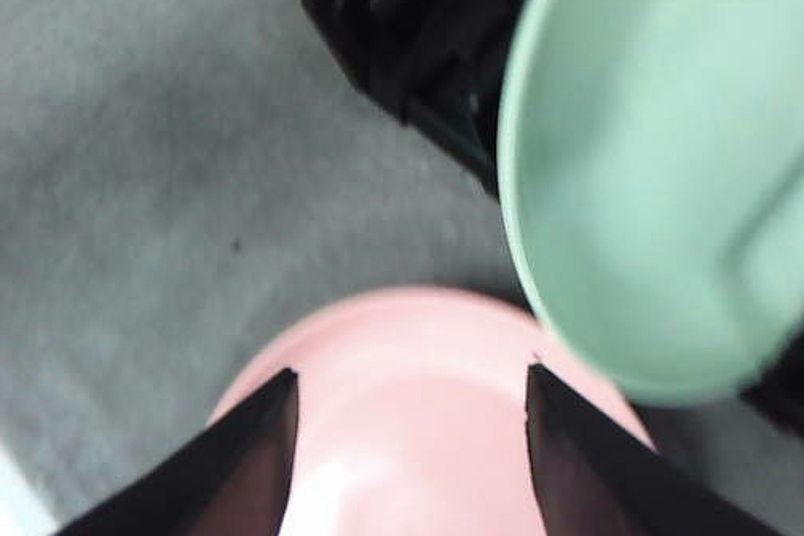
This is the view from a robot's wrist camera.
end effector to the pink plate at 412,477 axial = 149 millimeters.
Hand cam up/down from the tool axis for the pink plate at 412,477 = Down.
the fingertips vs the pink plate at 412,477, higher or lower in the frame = Higher.
